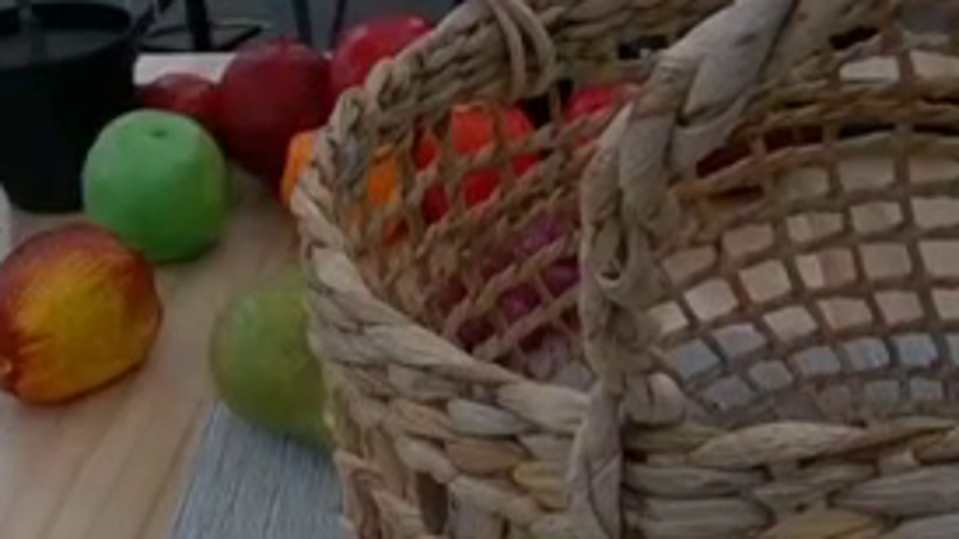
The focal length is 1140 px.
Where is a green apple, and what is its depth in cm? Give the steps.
Position in the image: (155, 183)
Endpoints: (100, 137), (222, 225)
Size in the image = √((222 − 100)² + (225 − 137)²) = 150 px
Real size ≈ 8.0 cm
Depth = focal length × real size ÷ size in the image = 1140 × 8.0 ÷ 150 = 60.8 cm
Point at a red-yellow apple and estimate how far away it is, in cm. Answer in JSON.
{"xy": [64, 313], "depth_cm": 51.3}
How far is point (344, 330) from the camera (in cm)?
22.8
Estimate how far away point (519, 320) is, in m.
0.385
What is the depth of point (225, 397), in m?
0.495
